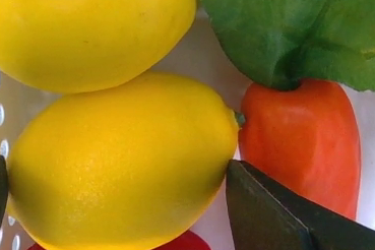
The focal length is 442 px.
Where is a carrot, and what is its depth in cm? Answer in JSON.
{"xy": [306, 140], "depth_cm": 14.2}
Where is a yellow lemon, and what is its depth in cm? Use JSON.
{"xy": [123, 146], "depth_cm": 13.6}
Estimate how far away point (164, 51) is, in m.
0.129
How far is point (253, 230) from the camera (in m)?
0.113
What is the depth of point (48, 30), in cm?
11.1
